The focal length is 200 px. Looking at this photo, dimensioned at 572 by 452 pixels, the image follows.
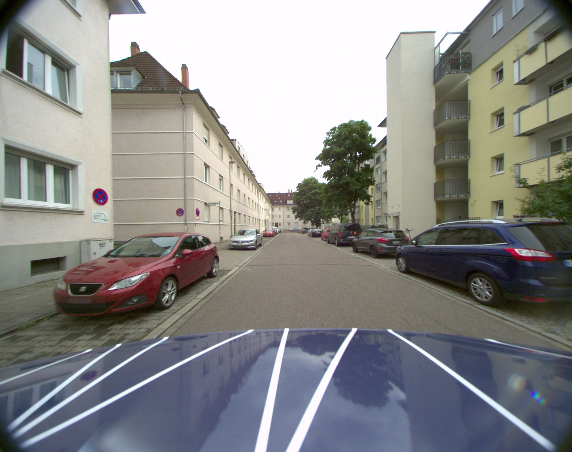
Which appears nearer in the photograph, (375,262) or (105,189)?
(105,189)

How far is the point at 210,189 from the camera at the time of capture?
16141 mm

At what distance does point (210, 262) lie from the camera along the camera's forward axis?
592 cm

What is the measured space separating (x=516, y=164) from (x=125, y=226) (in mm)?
23836

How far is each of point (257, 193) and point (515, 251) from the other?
39.8 meters

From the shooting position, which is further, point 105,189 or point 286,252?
point 286,252

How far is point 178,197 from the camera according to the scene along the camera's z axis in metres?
13.2

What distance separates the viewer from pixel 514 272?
11.1 feet

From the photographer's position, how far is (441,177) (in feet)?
55.0

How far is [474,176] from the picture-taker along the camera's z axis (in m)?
13.8

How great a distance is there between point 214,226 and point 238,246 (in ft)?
16.3

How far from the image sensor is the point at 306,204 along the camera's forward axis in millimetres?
63133

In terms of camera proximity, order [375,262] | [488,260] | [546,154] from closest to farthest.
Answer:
[488,260] → [375,262] → [546,154]

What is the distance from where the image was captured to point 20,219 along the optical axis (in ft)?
16.1

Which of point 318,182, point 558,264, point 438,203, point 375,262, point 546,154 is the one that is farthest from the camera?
point 318,182

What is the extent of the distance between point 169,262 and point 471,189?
1853cm

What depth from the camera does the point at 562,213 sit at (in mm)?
6543

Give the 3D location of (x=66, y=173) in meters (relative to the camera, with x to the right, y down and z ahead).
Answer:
(-6.71, -1.66, 6.13)

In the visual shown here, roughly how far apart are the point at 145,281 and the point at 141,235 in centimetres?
1222

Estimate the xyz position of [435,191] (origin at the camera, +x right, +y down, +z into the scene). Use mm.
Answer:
(11340, -2778, 15310)

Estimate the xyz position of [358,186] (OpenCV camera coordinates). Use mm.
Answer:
(9887, -5777, 27965)

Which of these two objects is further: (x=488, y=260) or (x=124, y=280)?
(x=488, y=260)

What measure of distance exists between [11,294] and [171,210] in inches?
386
